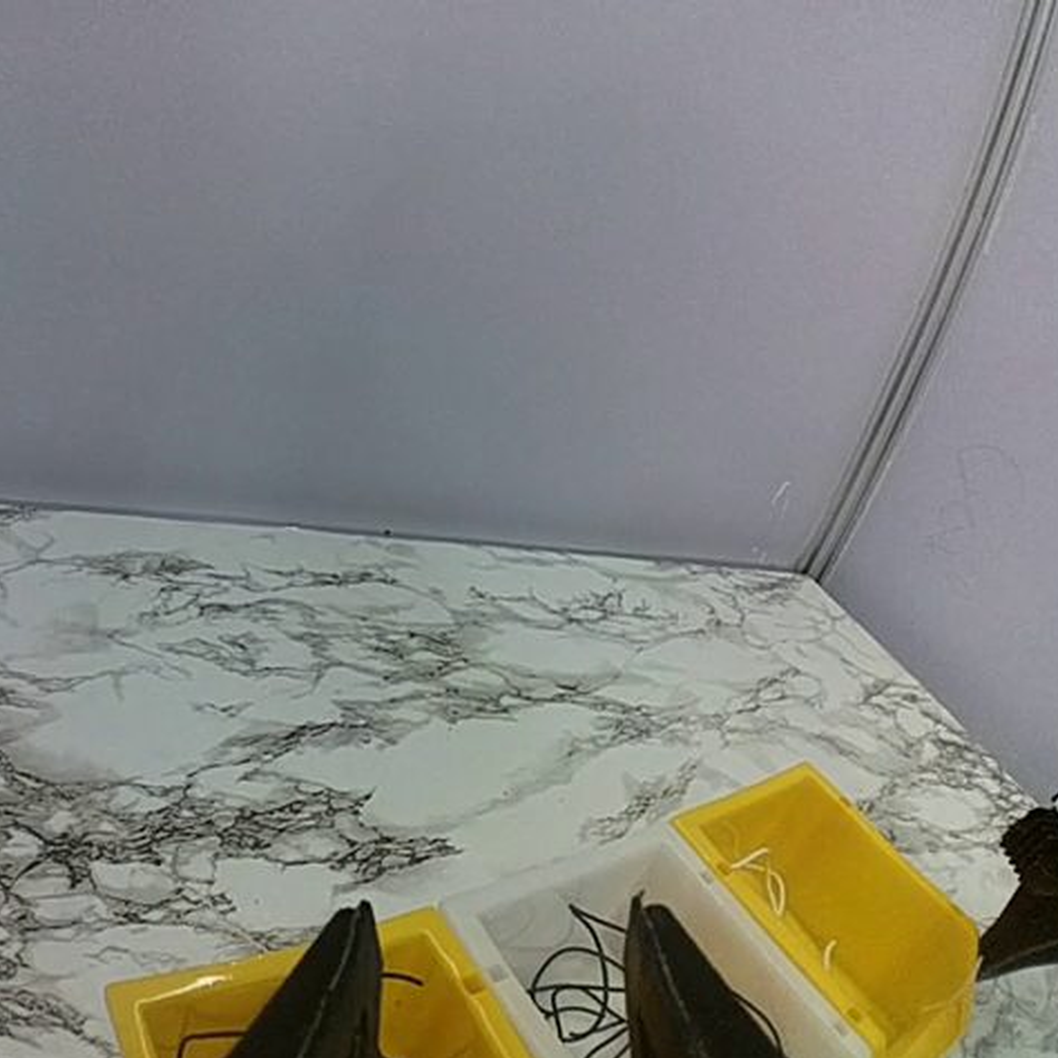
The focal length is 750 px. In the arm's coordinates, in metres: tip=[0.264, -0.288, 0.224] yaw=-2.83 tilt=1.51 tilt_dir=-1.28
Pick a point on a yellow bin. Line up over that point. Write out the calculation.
Yellow bin: pixel (900, 972)
Spot straight below the gripper: below the image
Error right in the image ≈ 0.282 m
Error up in the image ≈ 0.120 m
Image right, in the arm's axes = (cos(yaw), sin(yaw)) = (cos(-2.83), sin(-2.83)) = (-0.952, -0.307)
Image up, in the arm's axes = (-sin(yaw), cos(yaw)) = (0.307, -0.952)
Move = error right · image right + error up · image up = 0.282 · (-0.952, -0.307) + 0.120 · (0.307, -0.952) = (-0.232, -0.201) m
Target = tip + move = (0.264, -0.288) + (-0.232, -0.201) = (0.032, -0.489) m
Distance to move = √((-0.232)² + (-0.201)²) = 0.307 m
Lined up to begin with (within 0.02 m)? 0.307 ≥ 0.02, so no
